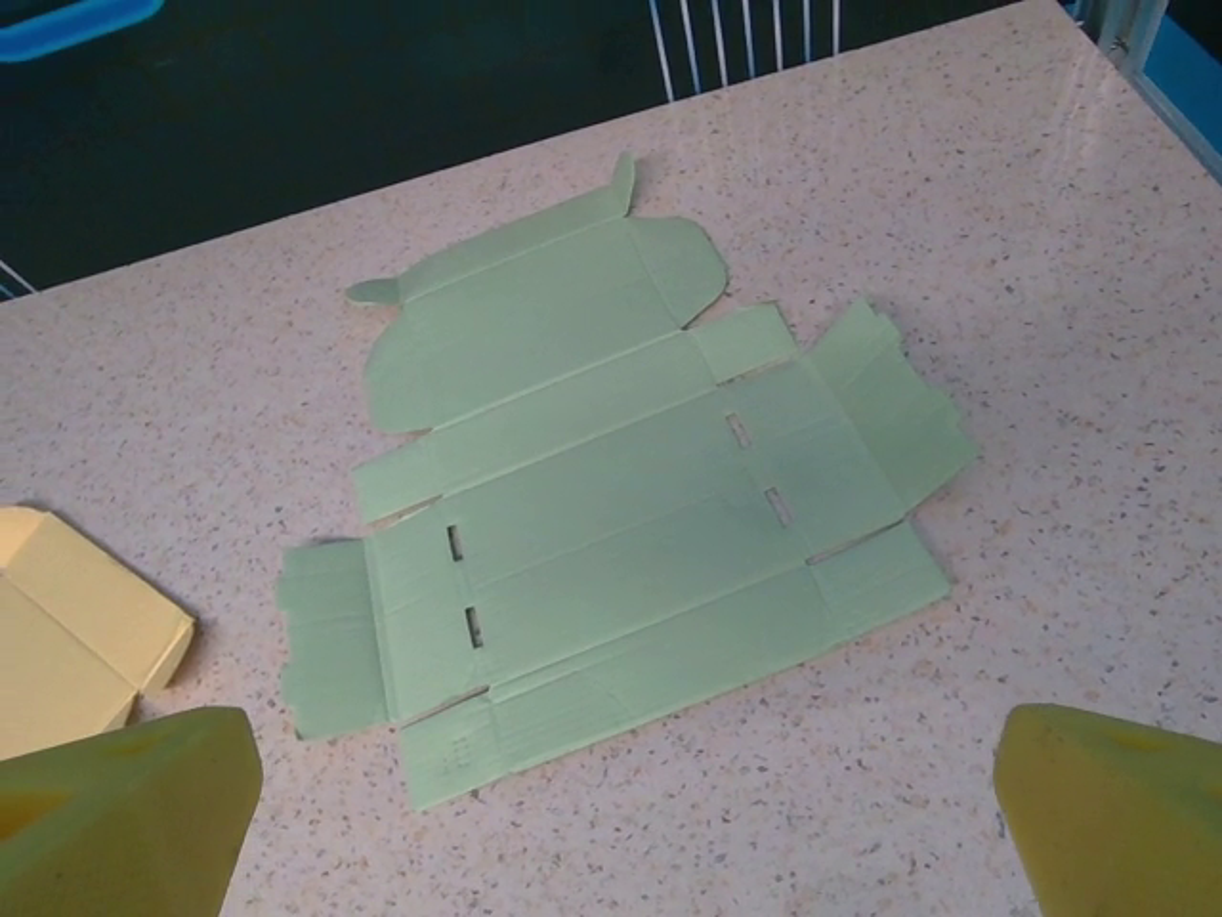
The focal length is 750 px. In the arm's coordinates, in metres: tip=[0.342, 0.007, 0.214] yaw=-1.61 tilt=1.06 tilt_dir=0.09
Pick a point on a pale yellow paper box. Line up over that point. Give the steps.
Pale yellow paper box: pixel (90, 639)
Where the gripper would land: (756, 880)
Offset right in the image ≈ -0.327 m
Offset up in the image ≈ 0.116 m
Image right, in the arm's axes = (cos(yaw), sin(yaw)) = (cos(-1.61), sin(-1.61)) = (-0.039, -0.999)
Image up, in the arm's axes = (-sin(yaw), cos(yaw)) = (0.999, -0.039)
Move = offset right × image right + offset up × image up = -0.327 × (-0.039, -0.999) + 0.116 × (0.999, -0.039) = (0.129, 0.322) m
Goal = tip + move = (0.342, 0.007) + (0.129, 0.322) = (0.471, 0.329) m
Distance to move = √(0.129² + 0.322²) = 0.347 m
Lined up already (within 0.02 m)? 0.347 ≥ 0.02, so no
